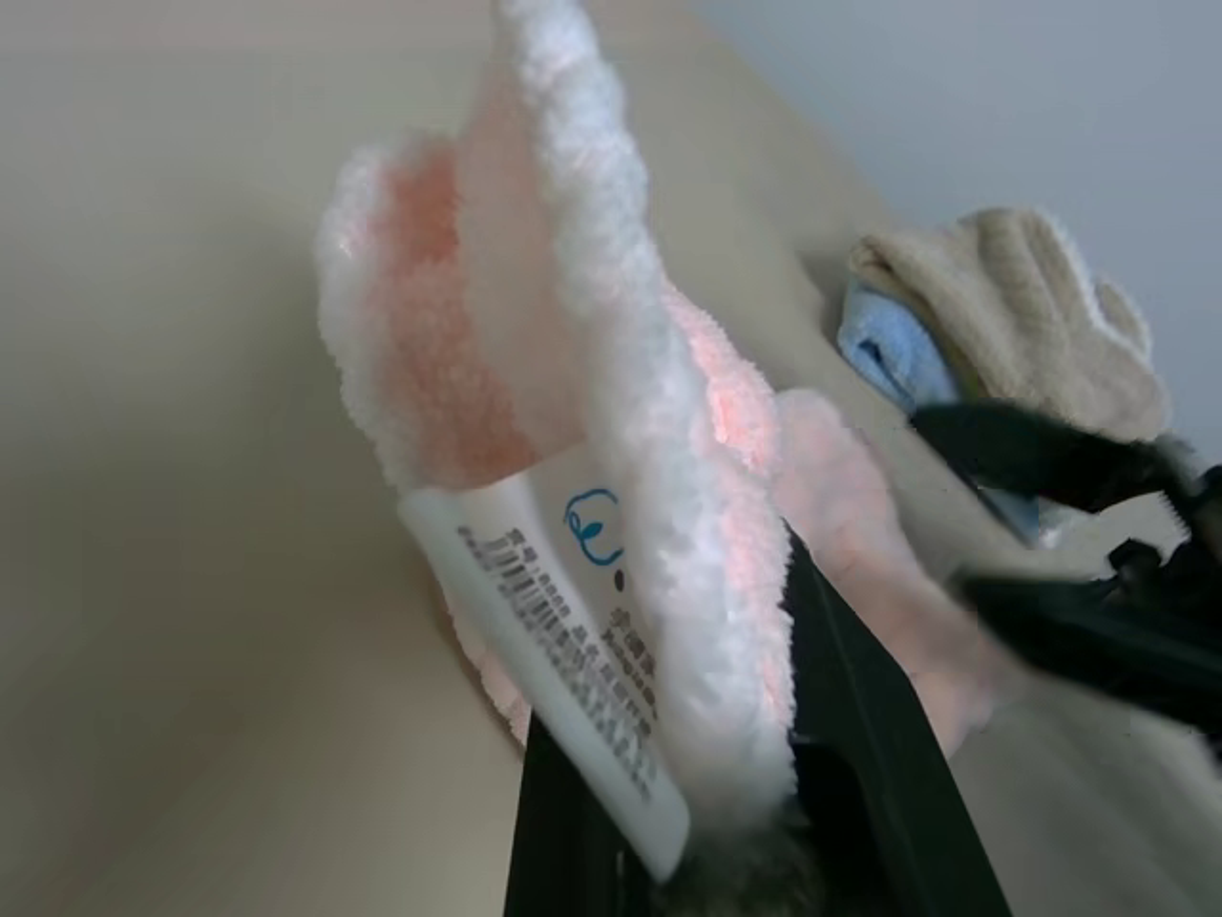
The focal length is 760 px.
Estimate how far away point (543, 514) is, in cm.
6.4
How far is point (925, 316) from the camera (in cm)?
40.4
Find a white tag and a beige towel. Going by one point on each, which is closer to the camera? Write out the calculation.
White tag: pixel (527, 549), depth ≈ 6.2 cm
Beige towel: pixel (1028, 329), depth ≈ 39.6 cm
Depths: 6.2 < 39.6
Closer: white tag
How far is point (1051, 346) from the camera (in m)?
0.39
